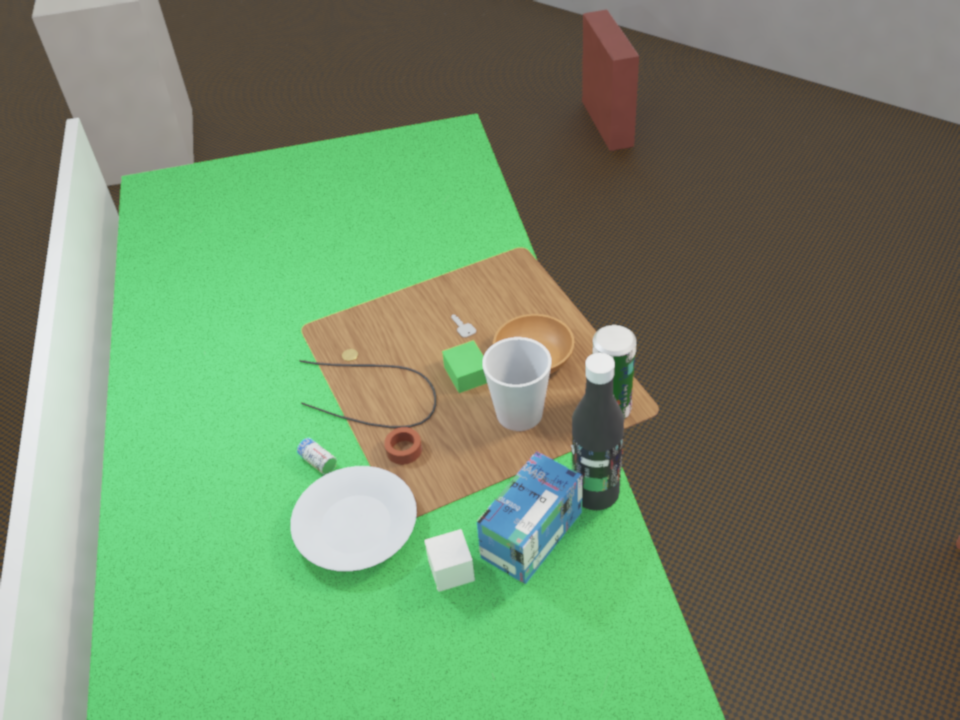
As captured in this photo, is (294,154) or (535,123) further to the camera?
(535,123)

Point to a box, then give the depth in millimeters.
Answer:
[530, 517], 1122 millimeters

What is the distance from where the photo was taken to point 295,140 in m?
3.318

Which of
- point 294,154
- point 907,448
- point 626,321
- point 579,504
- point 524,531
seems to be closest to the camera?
point 524,531

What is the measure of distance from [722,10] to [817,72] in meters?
0.393

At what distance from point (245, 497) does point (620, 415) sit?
494 mm

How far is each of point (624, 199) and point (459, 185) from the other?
54.01 inches

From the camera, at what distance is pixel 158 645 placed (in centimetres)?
112.5

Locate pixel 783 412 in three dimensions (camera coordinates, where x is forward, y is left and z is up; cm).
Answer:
(236.1, -72.6, -12.5)

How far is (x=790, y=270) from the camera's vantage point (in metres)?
2.710

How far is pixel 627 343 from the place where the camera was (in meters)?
1.221

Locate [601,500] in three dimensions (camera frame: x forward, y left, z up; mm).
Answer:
(1200, -148, -171)

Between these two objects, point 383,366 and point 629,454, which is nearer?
point 383,366

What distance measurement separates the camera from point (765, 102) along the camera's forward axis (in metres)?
3.297

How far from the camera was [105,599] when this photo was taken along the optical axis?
1171mm

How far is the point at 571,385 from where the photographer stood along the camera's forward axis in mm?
1359

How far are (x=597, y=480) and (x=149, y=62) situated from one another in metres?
2.338

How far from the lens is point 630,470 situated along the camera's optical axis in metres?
2.270
